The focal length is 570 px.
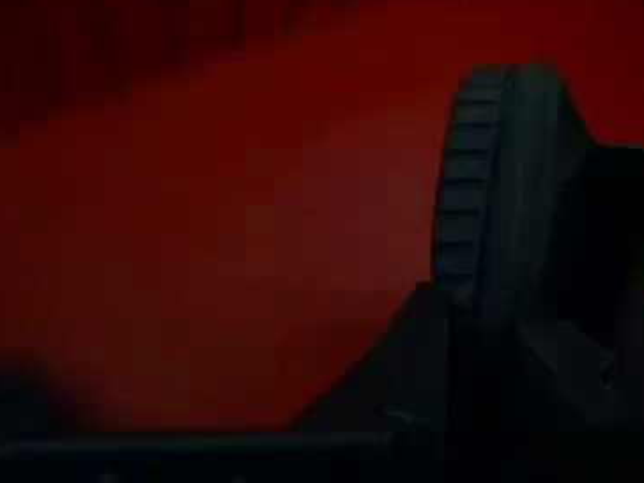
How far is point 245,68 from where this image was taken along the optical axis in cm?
32.0

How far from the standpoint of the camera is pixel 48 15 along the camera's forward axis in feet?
0.798

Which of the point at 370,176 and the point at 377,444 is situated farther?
the point at 370,176

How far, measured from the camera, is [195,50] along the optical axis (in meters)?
0.301

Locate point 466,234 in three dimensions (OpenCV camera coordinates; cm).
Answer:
(2.6, -0.1, 10.0)

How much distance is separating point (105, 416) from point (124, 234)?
8.2 centimetres

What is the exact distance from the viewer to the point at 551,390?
2.67 inches

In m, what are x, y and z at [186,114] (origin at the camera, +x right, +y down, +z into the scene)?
(-0.068, -0.066, 0.309)

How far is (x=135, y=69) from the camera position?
293 mm

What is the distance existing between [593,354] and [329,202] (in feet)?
0.787

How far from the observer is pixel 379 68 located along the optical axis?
13.14 inches

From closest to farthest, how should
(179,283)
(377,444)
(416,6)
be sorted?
(377,444) < (179,283) < (416,6)

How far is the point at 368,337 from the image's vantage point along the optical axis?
0.287 m

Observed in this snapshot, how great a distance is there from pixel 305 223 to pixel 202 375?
0.087 meters

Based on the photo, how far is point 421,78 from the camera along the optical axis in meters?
0.336

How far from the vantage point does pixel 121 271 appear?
286mm

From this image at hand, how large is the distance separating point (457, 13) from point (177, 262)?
22.7 cm

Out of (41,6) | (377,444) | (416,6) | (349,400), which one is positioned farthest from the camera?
(416,6)

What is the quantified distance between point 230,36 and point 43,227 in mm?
129

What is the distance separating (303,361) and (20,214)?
0.482 feet

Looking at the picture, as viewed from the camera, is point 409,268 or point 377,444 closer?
point 377,444

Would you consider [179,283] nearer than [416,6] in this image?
Yes

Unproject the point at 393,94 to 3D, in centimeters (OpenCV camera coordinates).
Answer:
(4.2, -8.6, 33.0)
